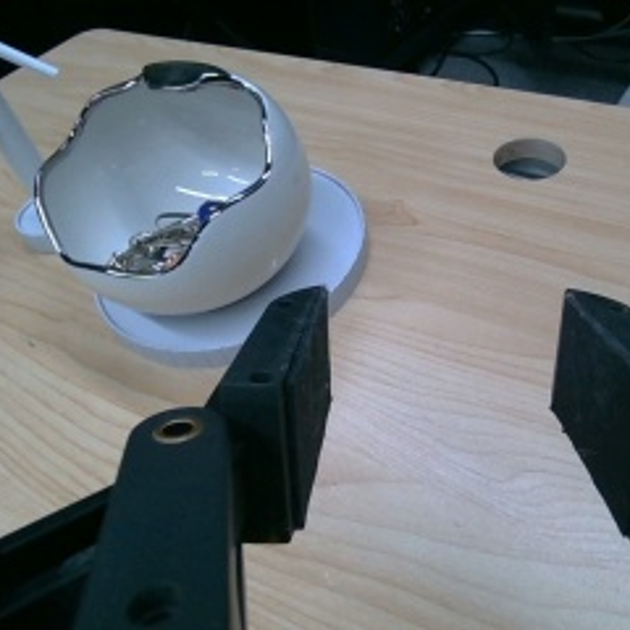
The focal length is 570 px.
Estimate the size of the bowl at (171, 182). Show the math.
Real span ≈ 12.5 cm
Edges: (104, 294), (256, 87)
Span in the image = √((256 − 104)² + (294 − 87)²) = 257 px
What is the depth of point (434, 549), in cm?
23.6
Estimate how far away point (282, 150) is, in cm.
27.3
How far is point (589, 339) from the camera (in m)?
0.093
